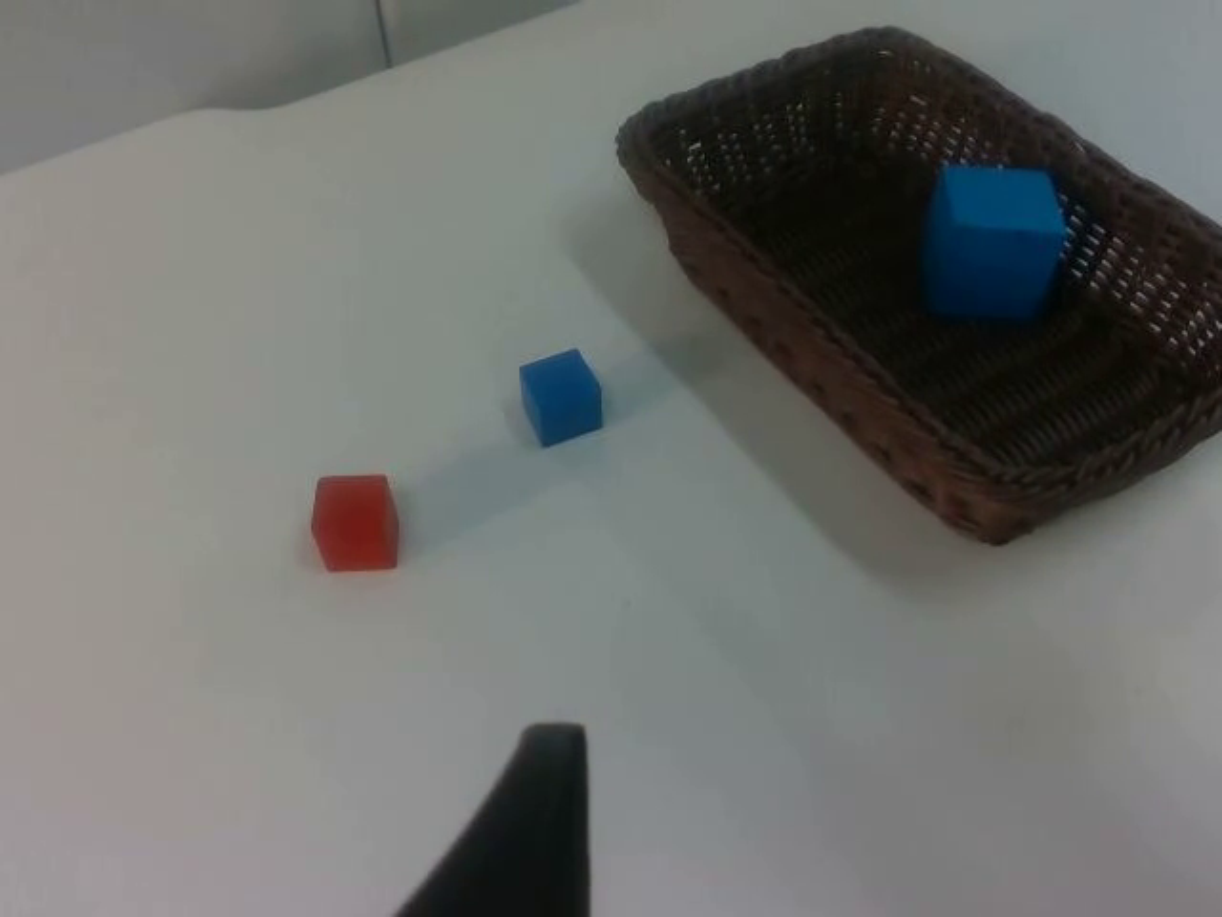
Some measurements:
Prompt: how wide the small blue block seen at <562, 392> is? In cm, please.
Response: 3.4 centimetres

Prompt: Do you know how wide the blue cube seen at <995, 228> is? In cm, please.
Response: 6.0 centimetres

